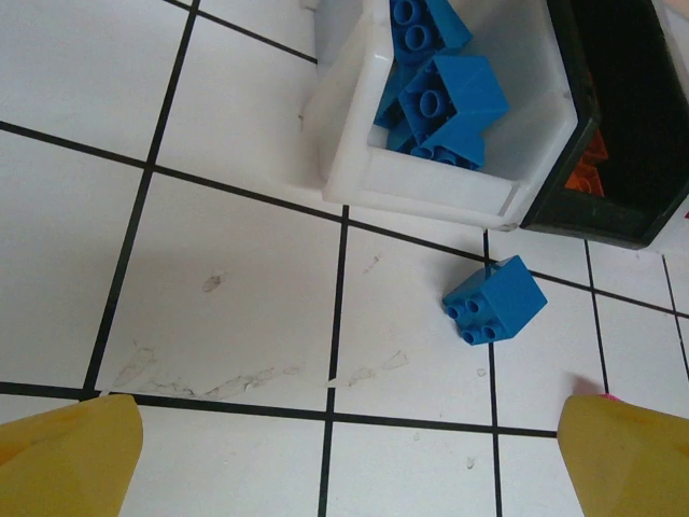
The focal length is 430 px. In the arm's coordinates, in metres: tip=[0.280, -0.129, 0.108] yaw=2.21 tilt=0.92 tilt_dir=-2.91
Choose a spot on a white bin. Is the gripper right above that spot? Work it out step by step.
White bin: at (356, 162)
Spot straight below the gripper: (237, 417)
Gap right in the picture ≈ 0.033 m
Gap up in the picture ≈ 0.108 m
Picture right, in the arm's axes = (cos(yaw), sin(yaw)) = (cos(2.21), sin(2.21)) = (-0.597, 0.803)
Picture up, in the arm's axes = (-sin(yaw), cos(yaw)) = (-0.803, -0.597)
Move = gap right · picture right + gap up · picture up = 0.033 · (-0.597, 0.803) + 0.108 · (-0.803, -0.597) = (-0.106, -0.038) m
Target = tip + move = (0.280, -0.129) + (-0.106, -0.038) = (0.174, -0.167) m
Distance to move = √((-0.106)² + (-0.038)²) = 0.113 m
Lined up (within 0.02 m)? 0.113 ≥ 0.02, so no
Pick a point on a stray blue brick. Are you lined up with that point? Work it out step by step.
Stray blue brick: at (493, 302)
Spot straight below the gripper: (237, 417)
Gap right in the picture ≈ 0.118 m
Gap up in the picture ≈ 0.057 m
Picture right, in the arm's axes = (cos(yaw), sin(yaw)) = (cos(2.21), sin(2.21)) = (-0.597, 0.803)
Picture up, in the arm's axes = (-sin(yaw), cos(yaw)) = (-0.803, -0.597)
Move = gap right · picture right + gap up · picture up = 0.118 · (-0.597, 0.803) + 0.057 · (-0.803, -0.597) = (-0.116, 0.061) m
Target = tip + move = (0.280, -0.129) + (-0.116, 0.061) = (0.164, -0.068) m
Distance to move = √((-0.116)² + 0.061²) = 0.131 m
Lined up (within 0.02 m)? 0.131 ≥ 0.02, so no
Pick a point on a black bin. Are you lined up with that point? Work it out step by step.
Black bin: at (620, 64)
Spot straight below the gripper: (237, 417)
Gap right in the picture ≈ 0.244 m
Gap up in the picture ≈ 0.244 m
Picture right, in the arm's axes = (cos(yaw), sin(yaw)) = (cos(2.21), sin(2.21)) = (-0.597, 0.803)
Picture up, in the arm's axes = (-sin(yaw), cos(yaw)) = (-0.803, -0.597)
Move = gap right · picture right + gap up · picture up = 0.244 · (-0.597, 0.803) + 0.244 · (-0.803, -0.597) = (-0.342, 0.050) m
Target = tip + move = (0.280, -0.129) + (-0.342, 0.050) = (-0.062, -0.079) m
Distance to move = √((-0.342)² + 0.050²) = 0.346 m
Lined up (within 0.02 m)? 0.346 ≥ 0.02, so no
